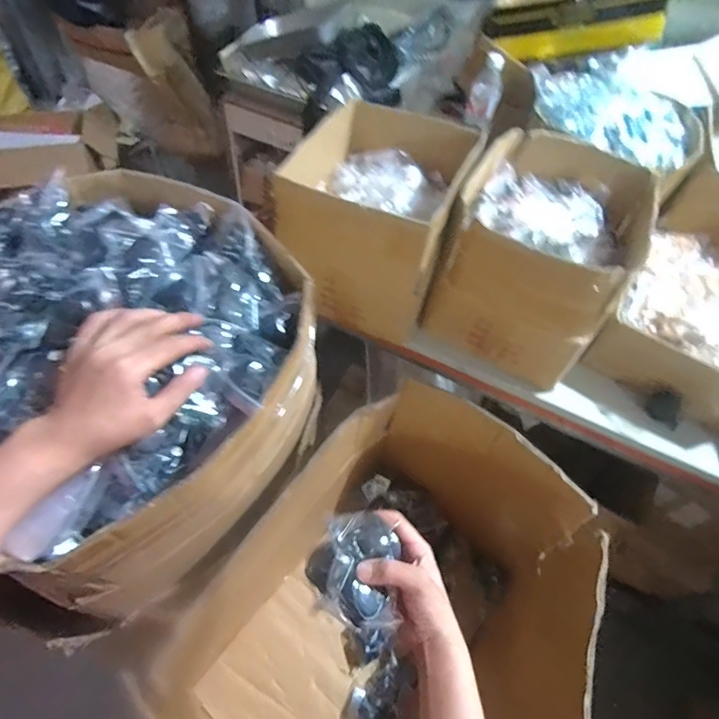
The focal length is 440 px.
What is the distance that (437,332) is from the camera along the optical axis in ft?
2.377

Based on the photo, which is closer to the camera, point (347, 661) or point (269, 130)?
point (347, 661)

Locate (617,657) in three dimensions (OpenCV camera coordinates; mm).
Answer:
(729, 843, 1229)

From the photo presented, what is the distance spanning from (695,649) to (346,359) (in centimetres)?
126.8

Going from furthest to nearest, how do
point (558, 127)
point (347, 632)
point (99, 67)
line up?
point (99, 67)
point (347, 632)
point (558, 127)

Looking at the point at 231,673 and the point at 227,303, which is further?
the point at 231,673

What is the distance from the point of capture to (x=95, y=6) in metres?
1.923

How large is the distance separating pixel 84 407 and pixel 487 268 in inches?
20.57

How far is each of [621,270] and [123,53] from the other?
94.13 inches

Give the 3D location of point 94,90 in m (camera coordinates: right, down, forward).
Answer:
(-1.277, -1.296, 2.098)

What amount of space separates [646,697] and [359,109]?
1.619m

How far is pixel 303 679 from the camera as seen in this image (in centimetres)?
81.2

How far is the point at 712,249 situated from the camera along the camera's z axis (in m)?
0.809

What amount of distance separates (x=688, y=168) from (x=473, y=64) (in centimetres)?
70.6

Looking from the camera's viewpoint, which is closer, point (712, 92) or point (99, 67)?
point (712, 92)

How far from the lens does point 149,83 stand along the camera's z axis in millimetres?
2037

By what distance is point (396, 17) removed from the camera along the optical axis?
4.176 ft

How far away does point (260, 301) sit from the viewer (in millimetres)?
539

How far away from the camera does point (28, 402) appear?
0.401 metres

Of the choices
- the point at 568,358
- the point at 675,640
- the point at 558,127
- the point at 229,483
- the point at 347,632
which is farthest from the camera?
the point at 675,640

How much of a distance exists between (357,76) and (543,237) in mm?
856

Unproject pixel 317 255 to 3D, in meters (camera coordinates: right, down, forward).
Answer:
(-0.063, -0.157, 0.656)

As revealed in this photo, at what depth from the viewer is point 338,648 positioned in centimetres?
85.2
